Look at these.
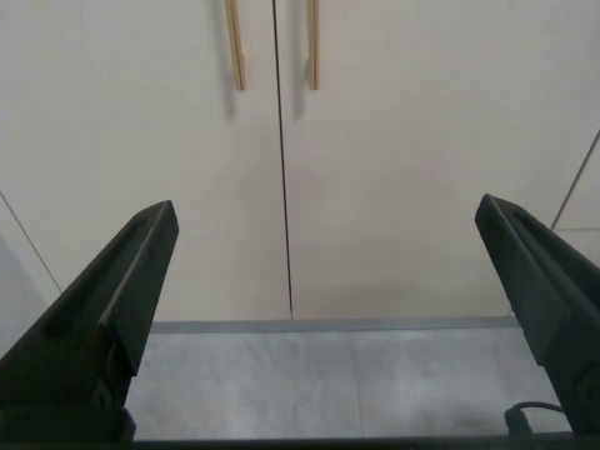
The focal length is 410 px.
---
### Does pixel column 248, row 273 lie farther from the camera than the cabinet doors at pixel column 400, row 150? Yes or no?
Yes

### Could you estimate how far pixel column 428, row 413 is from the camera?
It's roughly 690 mm from the lens.

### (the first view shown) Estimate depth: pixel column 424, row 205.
549 mm, roughly.

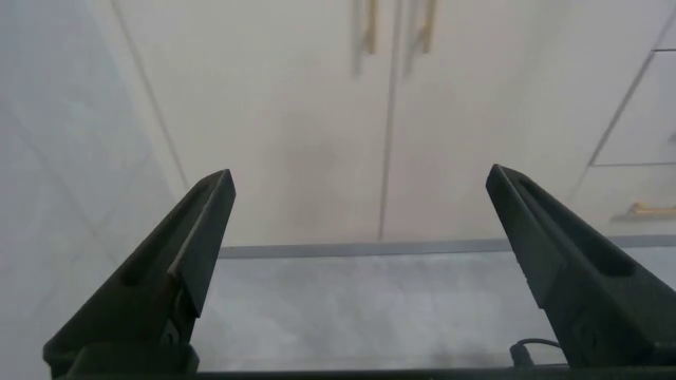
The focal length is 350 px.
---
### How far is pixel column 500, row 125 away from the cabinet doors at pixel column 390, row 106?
About 195 mm apart.

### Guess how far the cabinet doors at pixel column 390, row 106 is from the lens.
Around 552 mm.

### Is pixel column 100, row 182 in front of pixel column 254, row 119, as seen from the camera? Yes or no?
Yes

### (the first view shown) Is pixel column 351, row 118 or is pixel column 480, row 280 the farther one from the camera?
That's pixel column 480, row 280.

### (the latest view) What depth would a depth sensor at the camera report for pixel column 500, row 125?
Roughly 580 mm from the viewpoint.

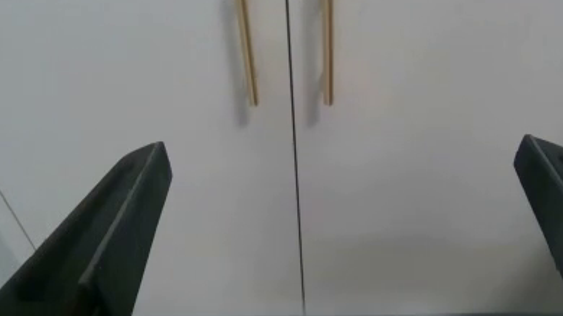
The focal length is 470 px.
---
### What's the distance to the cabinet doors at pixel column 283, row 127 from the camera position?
Roughly 524 mm.

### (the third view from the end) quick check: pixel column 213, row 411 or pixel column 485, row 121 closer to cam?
Closer: pixel column 485, row 121

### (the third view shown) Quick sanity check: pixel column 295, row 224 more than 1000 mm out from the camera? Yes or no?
No

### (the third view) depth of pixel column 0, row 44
479 mm from the camera.

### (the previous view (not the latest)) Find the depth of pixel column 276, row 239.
It's about 742 mm away.

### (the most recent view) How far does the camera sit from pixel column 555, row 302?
727 mm or so.

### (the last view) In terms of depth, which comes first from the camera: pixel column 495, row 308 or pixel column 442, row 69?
Closer: pixel column 442, row 69

